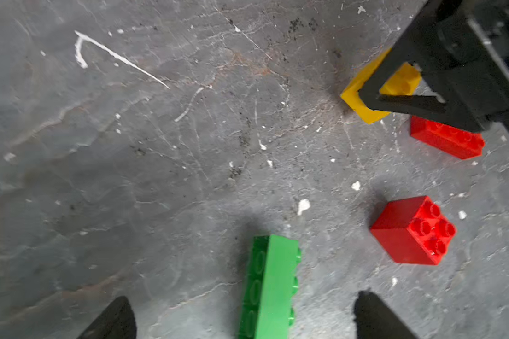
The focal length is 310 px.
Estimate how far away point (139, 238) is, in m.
0.187
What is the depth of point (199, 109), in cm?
22.2
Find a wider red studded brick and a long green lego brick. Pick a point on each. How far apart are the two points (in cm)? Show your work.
Wider red studded brick: at (413, 230), depth ≈ 20.7 cm
Long green lego brick: at (272, 282), depth ≈ 17.3 cm
Gap across the image ≈ 9.9 cm
Depth gap = 20.7 - 17.3 = 3.4 cm
Total distance = √(gap across the image² + depth gap²) = √(9.9² + 3.4²) = 10.5 cm
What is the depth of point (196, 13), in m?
0.243
